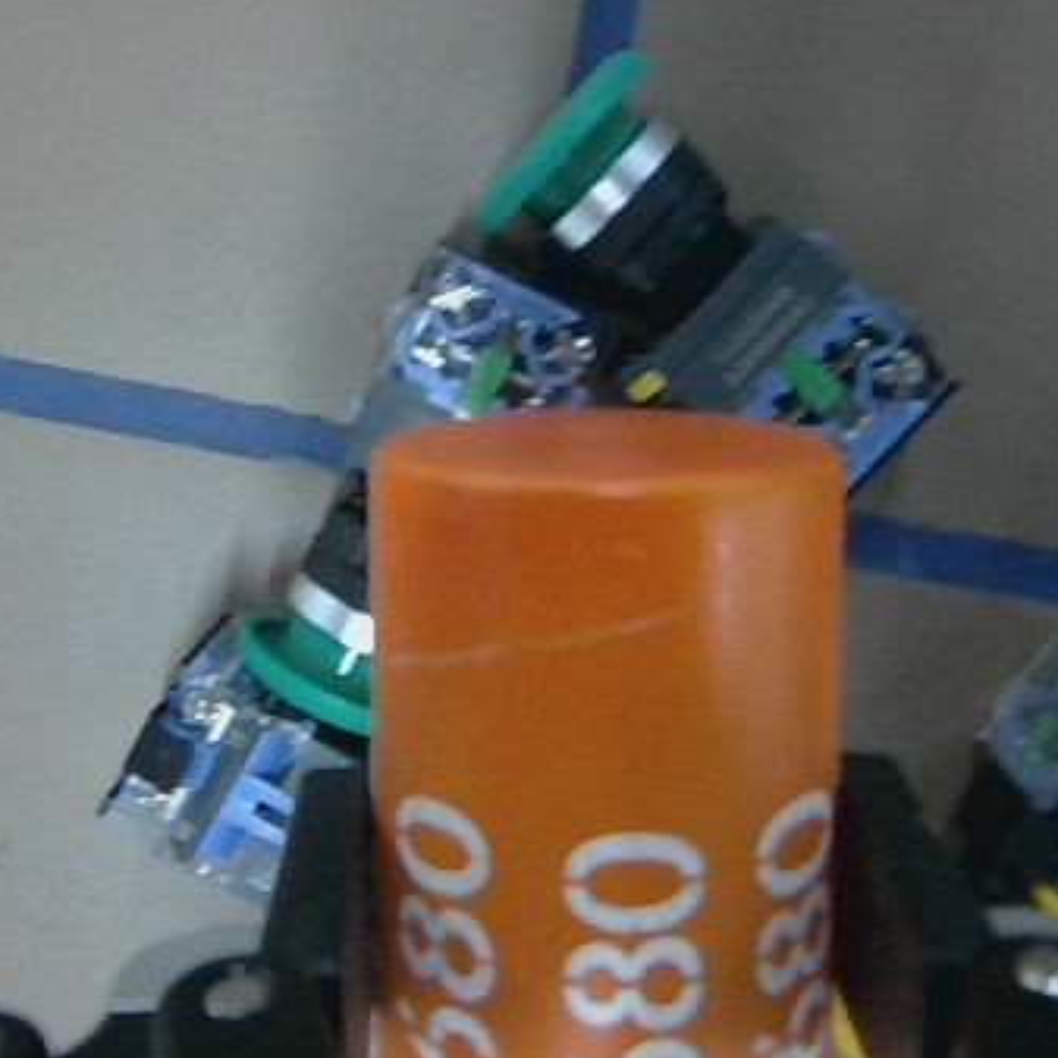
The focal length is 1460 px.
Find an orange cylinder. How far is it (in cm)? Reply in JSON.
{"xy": [607, 585], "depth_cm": 12.6}
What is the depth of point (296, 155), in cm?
26.4
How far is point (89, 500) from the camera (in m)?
0.269
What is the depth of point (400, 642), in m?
0.137
